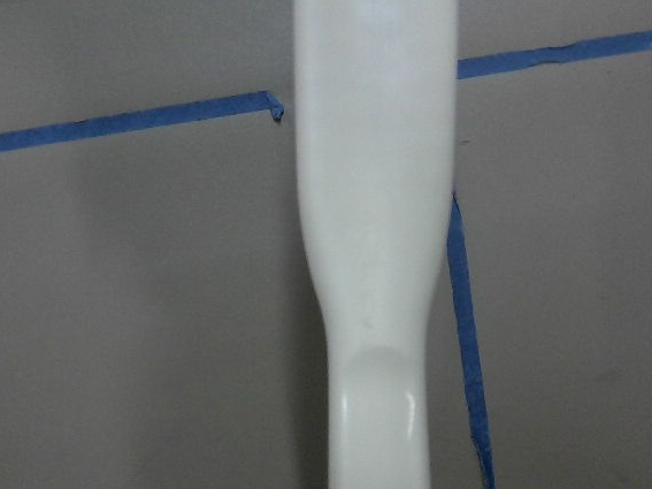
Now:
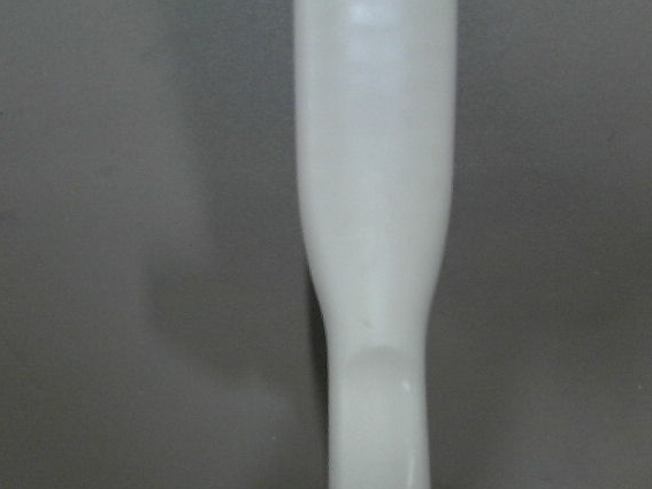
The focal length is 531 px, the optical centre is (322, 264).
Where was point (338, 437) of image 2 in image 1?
moved
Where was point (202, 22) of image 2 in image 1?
out of view
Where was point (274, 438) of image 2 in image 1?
out of view
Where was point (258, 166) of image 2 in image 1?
out of view
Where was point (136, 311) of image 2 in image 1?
out of view
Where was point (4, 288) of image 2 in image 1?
[607, 428]
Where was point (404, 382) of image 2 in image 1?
moved
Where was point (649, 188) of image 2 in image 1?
out of view
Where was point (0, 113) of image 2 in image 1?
[602, 298]
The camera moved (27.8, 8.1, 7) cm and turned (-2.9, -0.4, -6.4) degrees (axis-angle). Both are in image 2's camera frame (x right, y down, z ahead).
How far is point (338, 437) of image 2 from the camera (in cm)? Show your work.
Same point in image 1: it moved, so can't triangulate
Depth by eye ≈ 13.3 cm
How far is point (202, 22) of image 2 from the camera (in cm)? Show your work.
Same point in image 1: out of view, so can't triangulate
Depth by eye ≈ 20.7 cm
